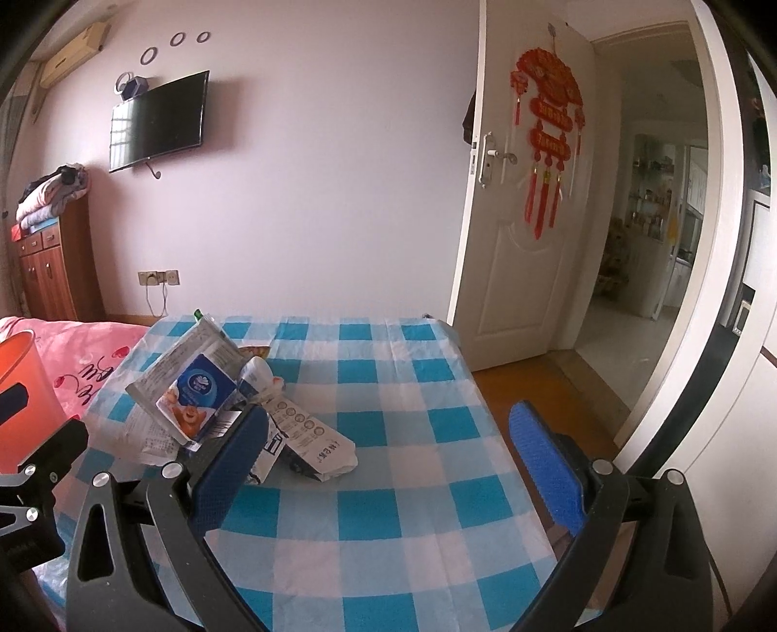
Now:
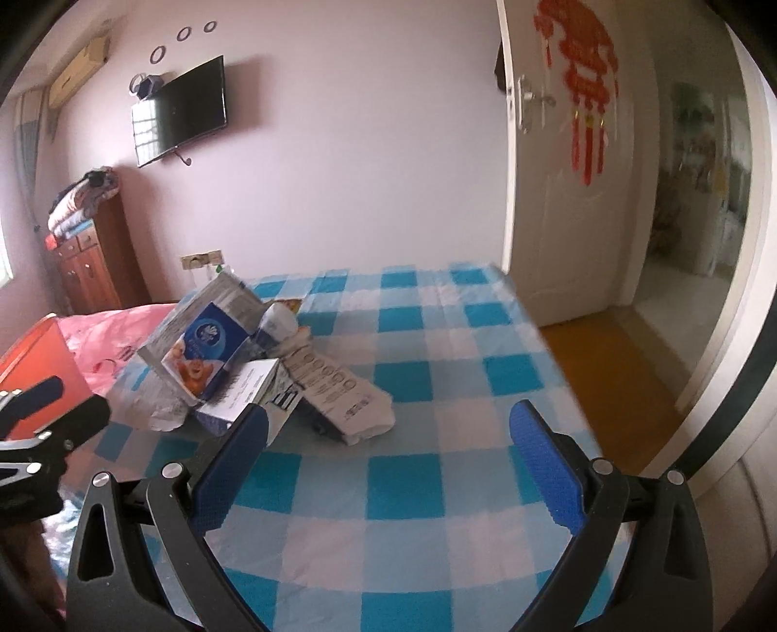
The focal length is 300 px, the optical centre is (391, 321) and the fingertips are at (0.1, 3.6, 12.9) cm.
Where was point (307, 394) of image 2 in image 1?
[287, 441]
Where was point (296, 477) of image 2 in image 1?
[278, 507]
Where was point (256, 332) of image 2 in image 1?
[239, 382]
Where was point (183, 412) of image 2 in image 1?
[175, 450]
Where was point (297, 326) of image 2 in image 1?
[272, 377]
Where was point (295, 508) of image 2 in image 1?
[279, 533]
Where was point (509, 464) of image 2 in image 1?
[451, 497]
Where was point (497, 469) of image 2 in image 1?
[441, 501]
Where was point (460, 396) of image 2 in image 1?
[409, 443]
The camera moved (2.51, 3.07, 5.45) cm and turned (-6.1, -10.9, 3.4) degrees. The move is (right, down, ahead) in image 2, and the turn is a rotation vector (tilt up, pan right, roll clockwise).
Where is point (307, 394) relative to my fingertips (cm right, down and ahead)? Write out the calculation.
In image 1: (287, 441)
Lens distortion: too large to triangulate
Depth ~ 24.7 cm
Right of the camera ~ -7.2 cm
Down from the camera ~ 6.3 cm
Offset = (right, down, depth) - fingertips = (-7.2, 6.3, 24.7) - (0.1, 3.6, 12.9) = (-7.3, 2.7, 11.8) cm
Between the fingers? no
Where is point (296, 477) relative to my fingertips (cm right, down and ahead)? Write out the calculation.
In image 1: (278, 507)
Lens distortion: too large to triangulate
Depth ~ 21.0 cm
Right of the camera ~ -7.6 cm
Down from the camera ~ 12.5 cm
Offset = (right, down, depth) - fingertips = (-7.6, 12.5, 21.0) - (0.1, 3.6, 12.9) = (-7.7, 8.9, 8.1) cm
Between the fingers? no
